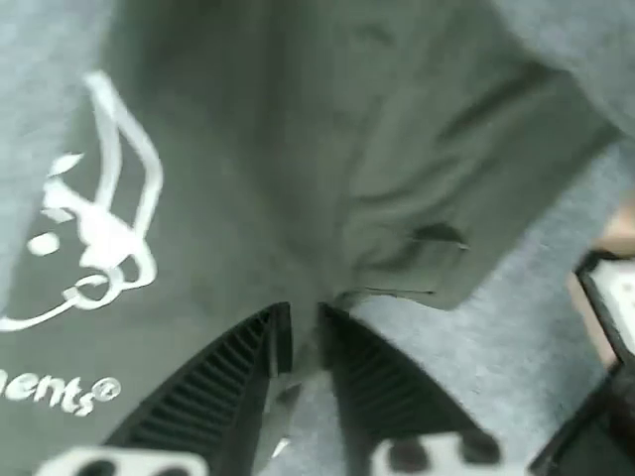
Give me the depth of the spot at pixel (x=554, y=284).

21.5 cm.

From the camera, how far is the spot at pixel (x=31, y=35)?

17.3 cm.

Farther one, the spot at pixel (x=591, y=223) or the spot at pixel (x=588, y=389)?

The spot at pixel (x=588, y=389).

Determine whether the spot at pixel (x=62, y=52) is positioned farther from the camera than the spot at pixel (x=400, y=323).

No.

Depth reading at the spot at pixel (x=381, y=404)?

9.1 cm.

